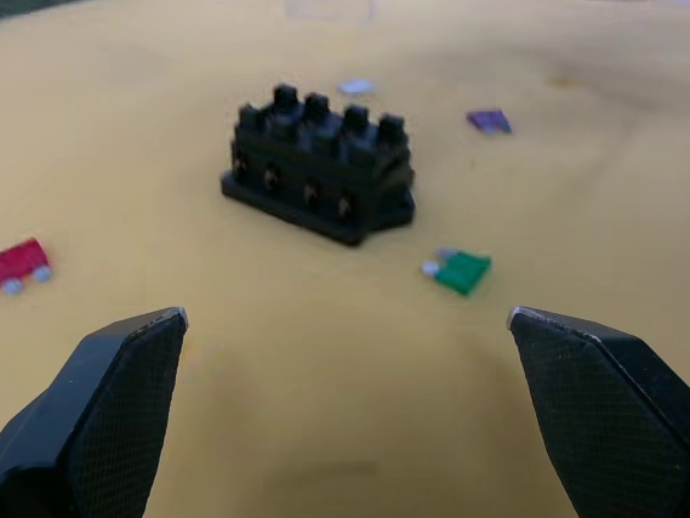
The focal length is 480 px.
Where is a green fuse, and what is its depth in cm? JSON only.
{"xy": [462, 271], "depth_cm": 16.8}
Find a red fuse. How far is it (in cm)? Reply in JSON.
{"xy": [12, 265], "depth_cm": 17.0}
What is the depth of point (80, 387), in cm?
6.5
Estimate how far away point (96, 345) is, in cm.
7.3
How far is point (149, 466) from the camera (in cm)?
8.0
